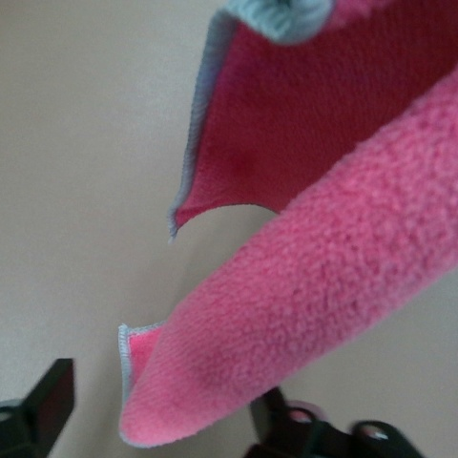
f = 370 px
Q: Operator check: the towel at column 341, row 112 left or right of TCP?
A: right
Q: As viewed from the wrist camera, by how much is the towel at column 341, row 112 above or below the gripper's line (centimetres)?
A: 10.7 cm up
